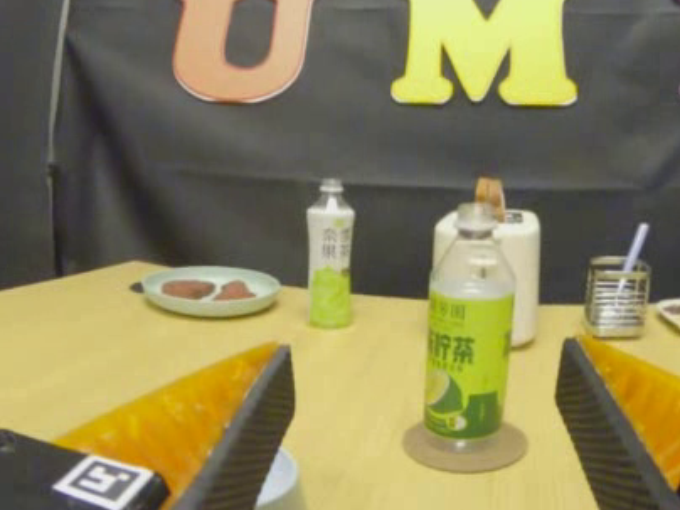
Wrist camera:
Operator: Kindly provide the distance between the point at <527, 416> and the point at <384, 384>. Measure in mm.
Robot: 145 mm
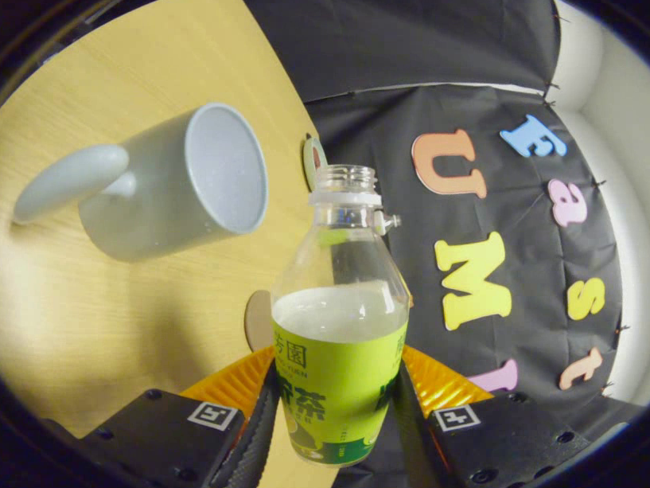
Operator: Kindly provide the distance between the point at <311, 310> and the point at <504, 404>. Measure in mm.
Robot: 86 mm
